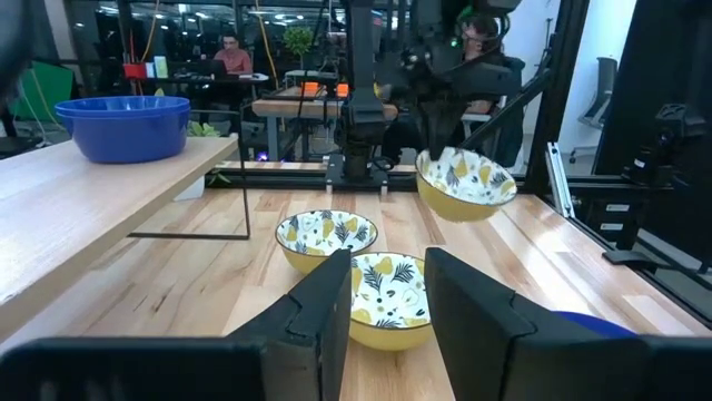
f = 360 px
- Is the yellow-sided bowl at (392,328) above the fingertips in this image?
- no
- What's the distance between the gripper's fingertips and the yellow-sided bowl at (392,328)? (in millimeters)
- 190 millimeters
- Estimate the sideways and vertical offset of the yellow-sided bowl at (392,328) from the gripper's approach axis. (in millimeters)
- 16 millimeters right; 132 millimeters down
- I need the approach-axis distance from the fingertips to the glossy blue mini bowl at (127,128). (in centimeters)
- 23.9 centimeters
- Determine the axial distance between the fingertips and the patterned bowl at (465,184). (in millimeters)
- 334 millimeters
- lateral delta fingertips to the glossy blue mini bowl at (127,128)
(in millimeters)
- 226 millimeters left
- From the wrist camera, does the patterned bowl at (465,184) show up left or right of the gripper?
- right
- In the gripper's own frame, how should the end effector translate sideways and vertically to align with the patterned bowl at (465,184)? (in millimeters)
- 122 millimeters right; 75 millimeters down
